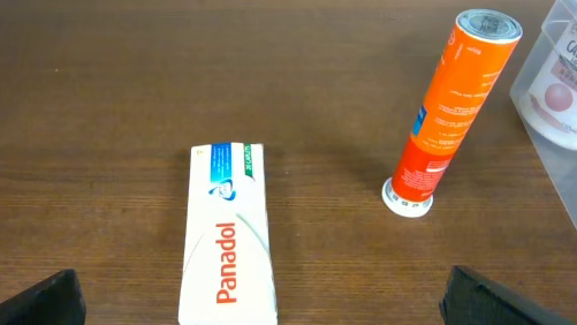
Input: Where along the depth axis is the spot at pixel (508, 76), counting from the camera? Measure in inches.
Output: about 14.8 inches
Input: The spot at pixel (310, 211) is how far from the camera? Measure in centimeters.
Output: about 26.6 centimeters
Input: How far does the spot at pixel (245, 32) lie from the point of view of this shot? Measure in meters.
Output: about 0.418 meters
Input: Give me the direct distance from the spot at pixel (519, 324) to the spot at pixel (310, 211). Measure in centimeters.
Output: about 19.7 centimeters
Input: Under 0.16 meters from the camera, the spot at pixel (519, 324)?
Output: yes
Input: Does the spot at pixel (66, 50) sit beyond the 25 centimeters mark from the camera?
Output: yes
